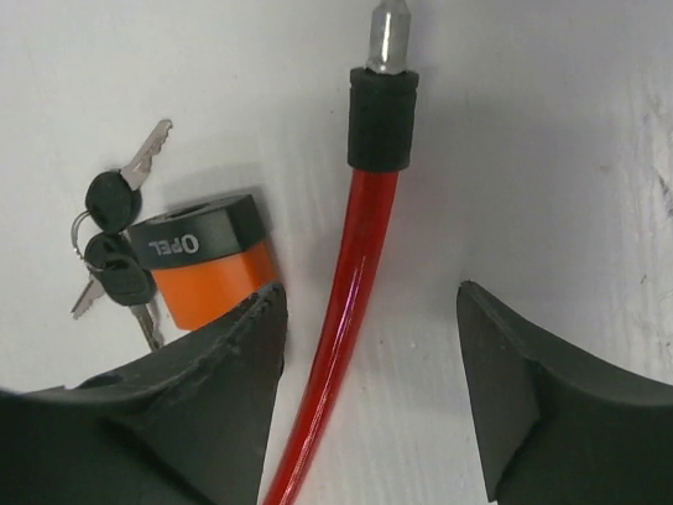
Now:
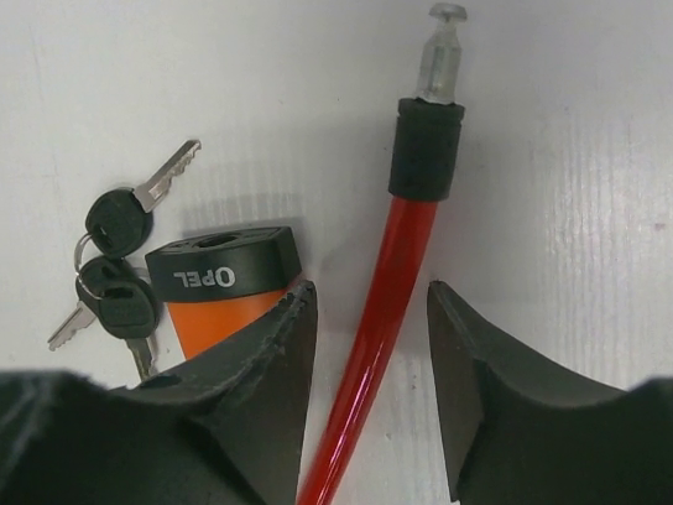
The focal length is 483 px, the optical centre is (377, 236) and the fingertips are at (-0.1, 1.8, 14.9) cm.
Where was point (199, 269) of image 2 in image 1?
[168, 237]
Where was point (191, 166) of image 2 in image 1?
[167, 144]
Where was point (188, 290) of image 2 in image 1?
[162, 257]
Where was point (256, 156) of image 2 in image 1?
[227, 130]
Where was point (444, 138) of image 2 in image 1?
[395, 107]
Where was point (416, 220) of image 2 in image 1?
[377, 190]
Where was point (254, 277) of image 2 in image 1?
[217, 243]
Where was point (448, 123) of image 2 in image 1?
[399, 92]
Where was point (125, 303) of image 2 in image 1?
[123, 274]
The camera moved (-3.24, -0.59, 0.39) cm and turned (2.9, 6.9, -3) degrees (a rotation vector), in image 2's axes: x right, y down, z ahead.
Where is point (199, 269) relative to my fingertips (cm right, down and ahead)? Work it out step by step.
In image 1: (168, 237)
Lens distortion: small
Without the rotation = (168, 237) rotated by (-2.9, -6.9, 3) degrees = (94, 249)
Parallax in x = 94 - 199 = -105 px
Pixels from centre = 94 - 377 = -283 px
Depth = (focal length * move right - pixels from centre * move ahead) / parallax = (483 * (-3.24) - (-283) * 0.39) / (-105) = (-1564.92 - (-110.37)) / (-105) = -1454.55 / (-105) = 13.9 cm
Right of the camera = (x - centre x) * depth / focal length = (199 - 377) * 13.9 / 483 = -5.1 cm
Down from the camera = (y - centre y) * depth / focal length = (269 - 236) * 13.9 / 483 = 0.9 cm
Offset = (right, down, depth) - fingertips = (-5.1, 0.9, 13.9) - (-0.1, 1.8, 14.9) = (-5.0, -0.9, -1.0) cm
Is that point where the fingertips would close? maybe
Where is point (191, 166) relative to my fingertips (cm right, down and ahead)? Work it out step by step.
In image 1: (167, 144)
Lens distortion: small
Without the rotation = (167, 144) rotated by (-2.9, -6.9, 3) degrees = (101, 151)
Parallax in x = 101 - 191 = -90 px
Pixels from centre = 101 - 377 = -276 px
Depth = (focal length * move right - pixels from centre * move ahead) / parallax = (483 * (-3.24) - (-276) * 0.39) / (-90) = (-1564.92 - (-107.64)) / (-90) = -1457.28 / (-90) = 16.2 cm
Right of the camera = (x - centre x) * depth / focal length = (191 - 377) * 16.2 / 483 = -6.2 cm
Down from the camera = (y - centre y) * depth / focal length = (166 - 236) * 16.2 / 483 = -2.3 cm
Offset = (right, down, depth) - fingertips = (-6.2, -2.3, 16.2) - (-0.1, 1.8, 14.9) = (-6.1, -4.1, 1.3) cm
Is that point where the fingertips would close? no
